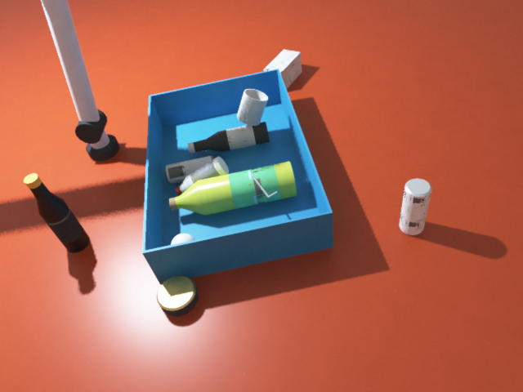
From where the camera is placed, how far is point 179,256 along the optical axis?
912 mm

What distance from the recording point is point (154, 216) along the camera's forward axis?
103.3 centimetres

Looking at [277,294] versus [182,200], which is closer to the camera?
[277,294]

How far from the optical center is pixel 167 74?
1614mm

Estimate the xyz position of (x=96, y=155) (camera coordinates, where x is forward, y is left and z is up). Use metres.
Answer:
(1.288, 0.494, 0.121)

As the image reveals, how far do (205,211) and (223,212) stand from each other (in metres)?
0.057

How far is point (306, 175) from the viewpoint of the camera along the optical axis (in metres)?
1.135

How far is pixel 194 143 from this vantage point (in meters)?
1.230

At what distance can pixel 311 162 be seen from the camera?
1.001 m

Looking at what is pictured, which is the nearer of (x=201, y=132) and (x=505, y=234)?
(x=505, y=234)

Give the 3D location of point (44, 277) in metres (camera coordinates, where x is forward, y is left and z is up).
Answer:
(1.031, 0.518, -0.194)

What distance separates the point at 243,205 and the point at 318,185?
19.9 cm

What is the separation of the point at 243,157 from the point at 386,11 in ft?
3.168

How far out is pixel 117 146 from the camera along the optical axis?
131.8 cm

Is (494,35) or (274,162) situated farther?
(494,35)

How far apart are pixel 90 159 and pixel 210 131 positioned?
37.8 cm

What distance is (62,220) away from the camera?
0.993 m
